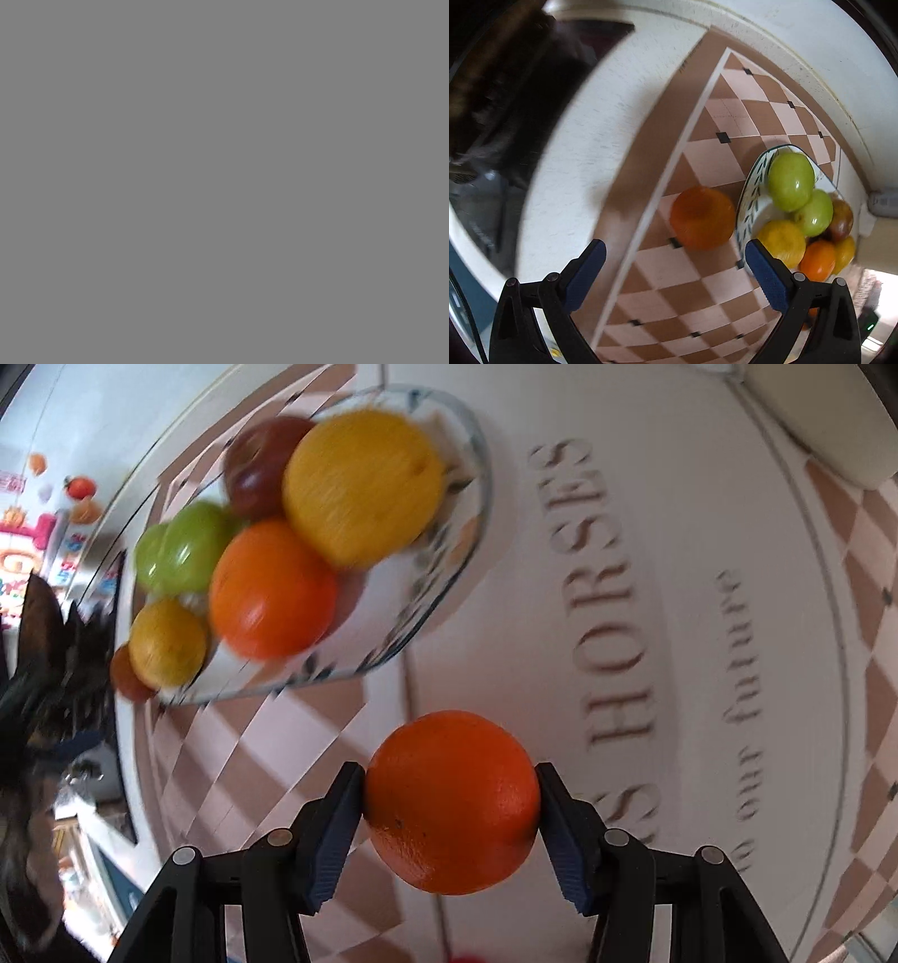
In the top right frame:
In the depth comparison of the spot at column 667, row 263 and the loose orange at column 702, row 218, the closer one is the loose orange at column 702, row 218.
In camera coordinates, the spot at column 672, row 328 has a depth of 6.5 in.
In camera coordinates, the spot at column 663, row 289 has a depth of 6.5 in.
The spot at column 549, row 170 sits 5.8 in from the camera.
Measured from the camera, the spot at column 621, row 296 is 6.2 in away.
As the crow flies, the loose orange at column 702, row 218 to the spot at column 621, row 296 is 5.1 in.
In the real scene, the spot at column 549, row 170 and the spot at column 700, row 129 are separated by 6.6 in, point to point.
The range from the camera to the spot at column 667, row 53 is 6.5 in.
